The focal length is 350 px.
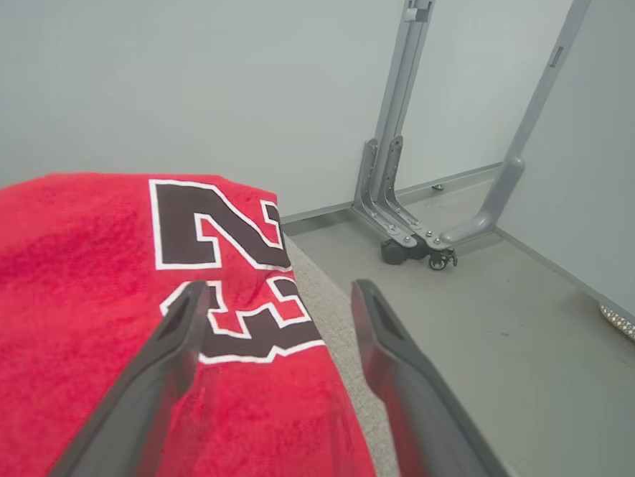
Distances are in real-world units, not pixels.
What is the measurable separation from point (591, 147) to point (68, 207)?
32.71 inches

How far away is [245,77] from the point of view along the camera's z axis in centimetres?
62.1

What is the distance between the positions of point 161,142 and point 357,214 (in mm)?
627

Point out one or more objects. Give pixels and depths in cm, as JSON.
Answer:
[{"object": "floor", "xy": [497, 345], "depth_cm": 74.1}]

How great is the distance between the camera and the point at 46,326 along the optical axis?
0.343 feet

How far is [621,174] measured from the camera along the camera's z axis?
0.671 m

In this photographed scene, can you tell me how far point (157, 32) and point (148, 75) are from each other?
0.199 feet

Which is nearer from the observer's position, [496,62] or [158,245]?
[158,245]

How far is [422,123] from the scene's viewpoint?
3.106 feet

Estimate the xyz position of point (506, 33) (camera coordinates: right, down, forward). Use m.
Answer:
(0.452, -0.497, 0.935)

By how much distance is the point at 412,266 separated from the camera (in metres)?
0.993

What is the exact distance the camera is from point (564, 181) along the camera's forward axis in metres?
0.757

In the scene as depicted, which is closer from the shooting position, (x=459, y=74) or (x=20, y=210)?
(x=20, y=210)

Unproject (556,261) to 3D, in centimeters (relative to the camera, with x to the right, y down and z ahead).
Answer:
(50.3, 4.9, 81.4)

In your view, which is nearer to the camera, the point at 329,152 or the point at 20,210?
the point at 20,210

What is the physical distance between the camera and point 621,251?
706mm

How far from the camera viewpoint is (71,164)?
1.733 ft

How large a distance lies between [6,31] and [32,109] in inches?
3.87
